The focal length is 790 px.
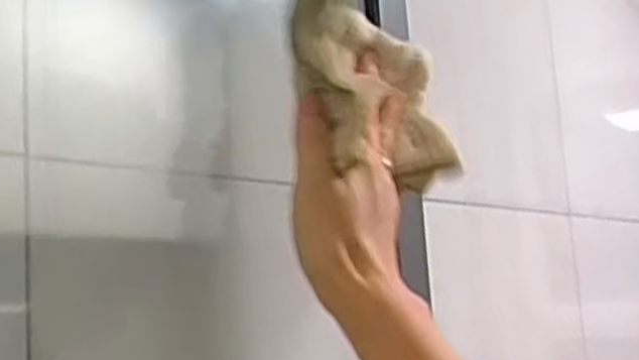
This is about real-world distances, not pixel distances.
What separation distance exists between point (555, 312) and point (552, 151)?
22.8 centimetres

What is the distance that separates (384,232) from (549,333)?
28.33 inches

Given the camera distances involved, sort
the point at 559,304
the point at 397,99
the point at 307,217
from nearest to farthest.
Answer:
the point at 307,217, the point at 397,99, the point at 559,304

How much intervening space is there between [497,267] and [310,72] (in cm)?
74.5

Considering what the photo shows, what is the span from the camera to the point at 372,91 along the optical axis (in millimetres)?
434

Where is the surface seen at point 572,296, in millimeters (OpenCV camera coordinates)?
(323, 149, 1011)

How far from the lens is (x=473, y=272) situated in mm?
1136

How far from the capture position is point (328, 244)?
38.3 cm

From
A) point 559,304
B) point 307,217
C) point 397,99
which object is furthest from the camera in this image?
point 559,304

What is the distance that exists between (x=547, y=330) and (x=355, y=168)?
2.417 ft

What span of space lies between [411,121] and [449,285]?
0.700 metres

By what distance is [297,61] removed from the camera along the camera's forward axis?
422mm

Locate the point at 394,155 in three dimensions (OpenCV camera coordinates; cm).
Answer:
(4.5, -1.5, 47.6)

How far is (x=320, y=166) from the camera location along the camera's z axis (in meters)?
0.398

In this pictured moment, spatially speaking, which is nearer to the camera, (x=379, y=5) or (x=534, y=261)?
(x=379, y=5)

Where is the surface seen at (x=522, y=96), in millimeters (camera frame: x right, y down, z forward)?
(300, -124, 1170)

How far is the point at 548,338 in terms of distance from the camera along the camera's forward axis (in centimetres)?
104.3

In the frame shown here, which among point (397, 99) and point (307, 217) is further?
point (397, 99)

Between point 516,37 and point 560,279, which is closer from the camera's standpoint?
point 560,279

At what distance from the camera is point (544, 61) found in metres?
1.101

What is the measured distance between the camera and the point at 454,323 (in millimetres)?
1180

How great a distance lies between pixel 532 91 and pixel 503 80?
0.075 metres

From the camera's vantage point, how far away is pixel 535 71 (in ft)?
3.682
